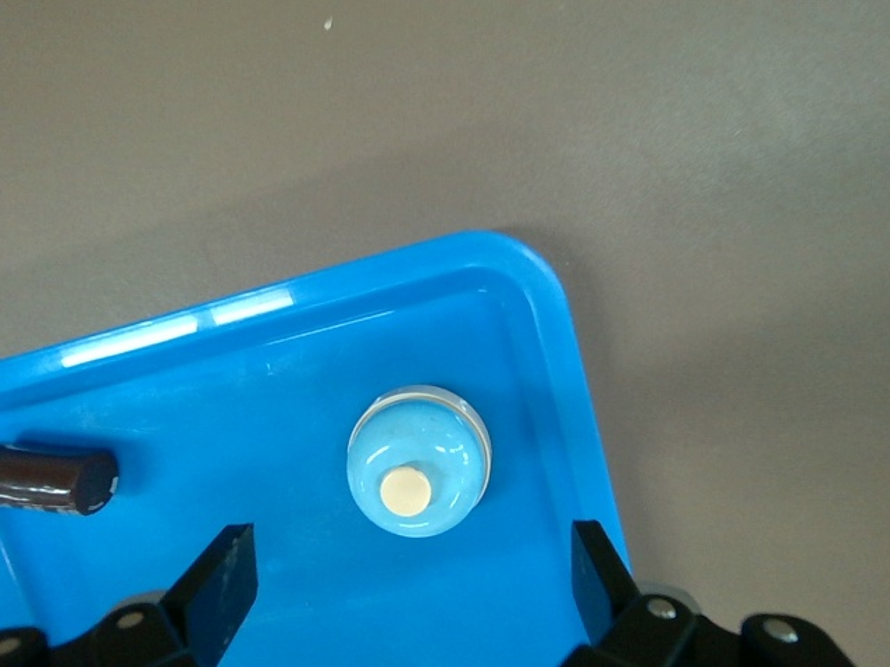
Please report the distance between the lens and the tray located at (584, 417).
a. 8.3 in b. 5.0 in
a

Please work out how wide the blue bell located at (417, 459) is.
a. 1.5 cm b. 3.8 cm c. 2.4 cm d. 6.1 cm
d

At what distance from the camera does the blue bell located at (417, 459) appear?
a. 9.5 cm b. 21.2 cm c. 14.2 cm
b

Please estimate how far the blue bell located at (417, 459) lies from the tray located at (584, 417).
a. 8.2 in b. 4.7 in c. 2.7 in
c

